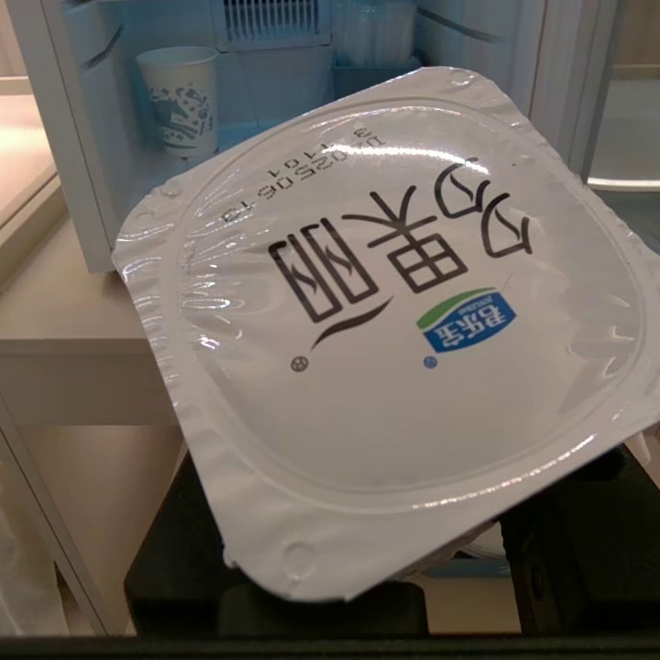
Prompt: What is the longest measurement of the taller paper cup? Measure in inches.
Response: At its longest, the taller paper cup measures roughly 3.7 in.

Prompt: Please work out how wide the taller paper cup is. Measure in inches.
Response: The taller paper cup is approximately 2.3 in in width.

Prompt: Depth reading at the taller paper cup? Measure in inches.
Response: The z-distance from the camera to the taller paper cup is 20.8 in.

